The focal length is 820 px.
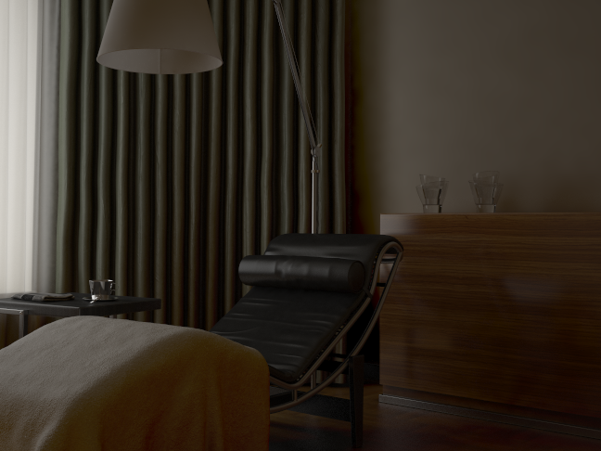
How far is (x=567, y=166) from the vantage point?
3892 mm

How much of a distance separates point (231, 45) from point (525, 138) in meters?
1.57

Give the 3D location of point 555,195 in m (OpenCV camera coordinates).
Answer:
(1.18, -0.14, 3.93)

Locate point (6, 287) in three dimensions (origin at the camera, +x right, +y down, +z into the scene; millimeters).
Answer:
(-1463, 309, 4000)

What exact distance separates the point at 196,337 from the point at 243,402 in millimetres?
294

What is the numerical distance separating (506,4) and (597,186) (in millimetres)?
995

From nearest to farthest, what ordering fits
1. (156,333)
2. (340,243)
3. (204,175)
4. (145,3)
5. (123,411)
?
(123,411) → (156,333) → (145,3) → (340,243) → (204,175)

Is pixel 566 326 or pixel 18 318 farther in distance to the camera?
pixel 18 318

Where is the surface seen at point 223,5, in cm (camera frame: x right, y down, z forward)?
(-41, -118, 432)

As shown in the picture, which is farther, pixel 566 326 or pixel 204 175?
pixel 204 175

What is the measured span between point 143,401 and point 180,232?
204 cm

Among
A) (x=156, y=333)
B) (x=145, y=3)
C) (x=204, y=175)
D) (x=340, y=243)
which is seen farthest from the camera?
(x=204, y=175)

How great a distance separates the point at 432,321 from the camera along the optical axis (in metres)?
3.81

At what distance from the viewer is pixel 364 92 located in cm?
455

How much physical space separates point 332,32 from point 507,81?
96 cm

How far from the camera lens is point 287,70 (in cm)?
434

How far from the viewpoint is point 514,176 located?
4.04 meters

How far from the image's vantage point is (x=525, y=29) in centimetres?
401

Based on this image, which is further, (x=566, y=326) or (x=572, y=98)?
(x=572, y=98)

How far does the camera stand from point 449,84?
4.24 metres

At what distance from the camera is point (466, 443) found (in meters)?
3.26

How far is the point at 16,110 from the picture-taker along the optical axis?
4047 mm

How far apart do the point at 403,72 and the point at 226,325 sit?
1834 millimetres
